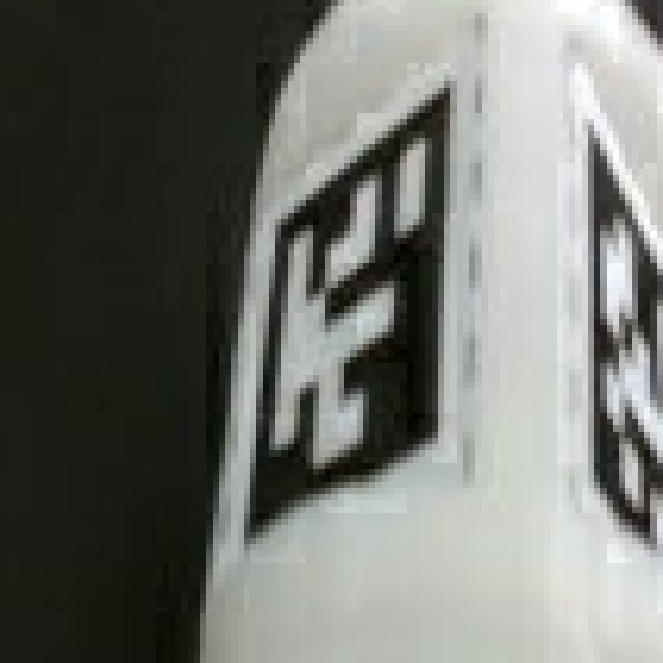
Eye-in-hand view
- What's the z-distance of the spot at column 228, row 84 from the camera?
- ~196 mm
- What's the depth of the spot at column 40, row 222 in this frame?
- ~186 mm
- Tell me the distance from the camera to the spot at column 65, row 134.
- ~191 mm
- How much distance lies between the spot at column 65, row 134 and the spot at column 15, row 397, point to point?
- ~32 mm
